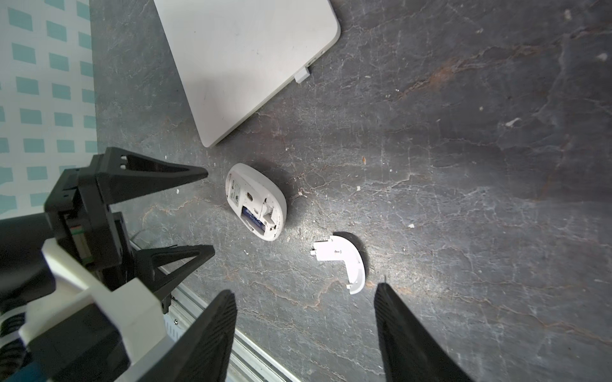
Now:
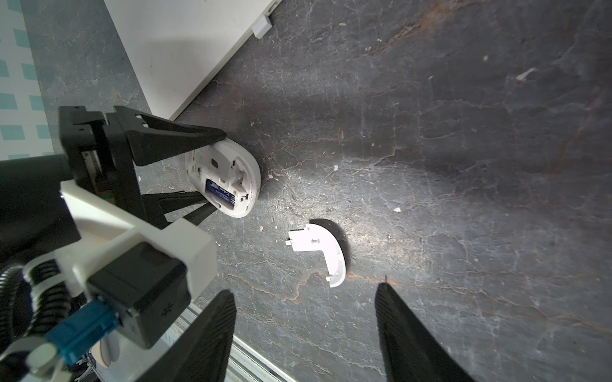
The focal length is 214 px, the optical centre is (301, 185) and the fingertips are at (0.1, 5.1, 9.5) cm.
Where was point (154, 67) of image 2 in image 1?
[207, 99]
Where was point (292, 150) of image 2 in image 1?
[321, 172]
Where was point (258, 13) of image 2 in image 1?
[300, 65]
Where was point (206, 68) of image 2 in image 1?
[252, 102]
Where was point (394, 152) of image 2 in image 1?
[409, 178]
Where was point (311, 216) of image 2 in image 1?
[335, 229]
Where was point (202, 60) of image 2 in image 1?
[250, 95]
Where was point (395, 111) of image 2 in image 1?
[410, 145]
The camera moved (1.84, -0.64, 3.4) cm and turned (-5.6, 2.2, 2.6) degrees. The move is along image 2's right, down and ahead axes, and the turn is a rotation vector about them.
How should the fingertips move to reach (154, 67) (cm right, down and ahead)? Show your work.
Same point in image 1: (207, 99)
Lens distortion: small
With the camera's turn undone = (207, 99) rotated by (5.6, -2.2, -2.6) degrees = (188, 77)
Disparity in x = 188 - 154 = 34 px
Pixels from centre = 188 - 301 = -113 px
Depth = (focal length × move right - pixels from centre × move ahead) / disparity = (214 × 1.84 - (-113) × 3.4) / 34 = (393.76 - (-384.2)) / 34 = 777.96 / 34 = 22.9 cm
Right of the camera ≈ -15.7 cm
Down from the camera ≈ -11.8 cm
From the fingertips = (right, down, depth) - fingertips = (-15.7, -11.8, 22.9) - (0.1, 5.1, 9.5) = (-15.8, -16.9, 13.4) cm
Between the fingers? no
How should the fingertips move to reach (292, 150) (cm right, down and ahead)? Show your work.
Same point in image 1: (321, 172)
Lens distortion: small
With the camera's turn undone = (321, 172) rotated by (5.6, -2.2, -2.6) degrees = (312, 150)
Disparity in x = 312 - 292 = 20 px
Pixels from centre = 312 - 301 = 11 px
Depth = (focal length × move right - pixels from centre × move ahead) / disparity = (214 × 1.84 - 11 × 3.4) / 20 = (393.76 - 37.4) / 20 = 356.36 / 20 = 17.8 cm
Right of the camera ≈ -0.7 cm
Down from the camera ≈ -2.7 cm
From the fingertips = (right, down, depth) - fingertips = (-0.7, -2.7, 17.8) - (0.1, 5.1, 9.5) = (-0.8, -7.8, 8.3) cm
Between the fingers? no
